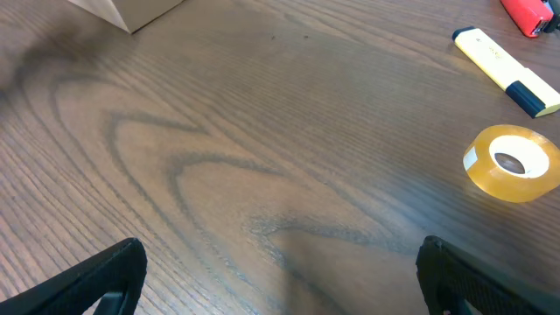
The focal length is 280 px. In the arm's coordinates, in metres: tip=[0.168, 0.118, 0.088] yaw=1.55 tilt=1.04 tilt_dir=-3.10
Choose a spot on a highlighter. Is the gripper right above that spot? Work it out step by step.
Highlighter: pixel (529, 91)
Spot straight below the gripper: (293, 302)
Gap right in the image ≈ 0.199 m
Gap up in the image ≈ 0.153 m
Image right, in the arm's axes = (cos(yaw), sin(yaw)) = (cos(1.55), sin(1.55)) = (0.021, 1.000)
Image up, in the arm's axes = (-sin(yaw), cos(yaw)) = (-1.000, 0.021)
Move = gap right · image right + gap up · image up = 0.199 · (0.021, 1.000) + 0.153 · (-1.000, 0.021) = (-0.149, 0.202) m
New position = tip + move = (0.168, 0.118) + (-0.149, 0.202) = (0.019, 0.320) m
Distance to move = √((-0.149)² + 0.202²) = 0.251 m
Lined up (within 0.02 m)? 0.251 ≥ 0.02, so no
